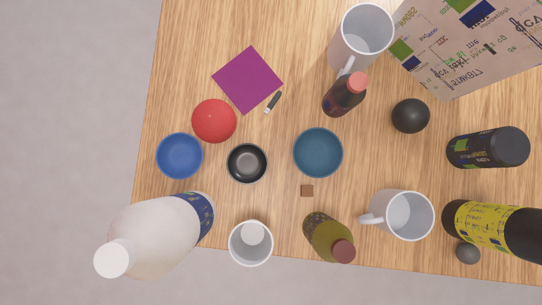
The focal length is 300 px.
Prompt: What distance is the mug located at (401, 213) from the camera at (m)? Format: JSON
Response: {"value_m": 0.57}

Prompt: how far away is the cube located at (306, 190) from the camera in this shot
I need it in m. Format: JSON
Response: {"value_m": 0.55}

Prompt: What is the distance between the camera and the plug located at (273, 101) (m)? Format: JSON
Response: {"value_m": 0.58}

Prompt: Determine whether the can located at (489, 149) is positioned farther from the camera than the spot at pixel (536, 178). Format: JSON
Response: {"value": false}

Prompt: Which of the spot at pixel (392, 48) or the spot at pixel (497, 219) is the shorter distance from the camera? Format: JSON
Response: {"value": "spot at pixel (497, 219)"}

